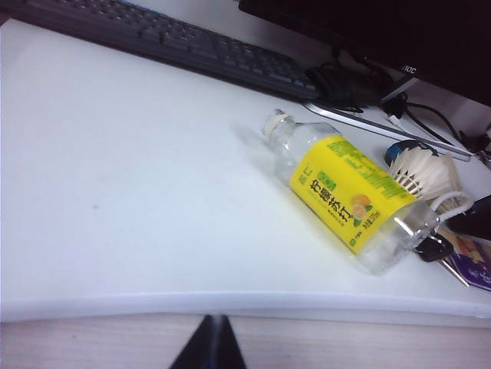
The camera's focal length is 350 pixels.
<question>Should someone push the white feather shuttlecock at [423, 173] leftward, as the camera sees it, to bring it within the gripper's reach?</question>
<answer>Yes.</answer>
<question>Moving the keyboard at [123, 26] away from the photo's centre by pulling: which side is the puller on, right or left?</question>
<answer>Left.</answer>
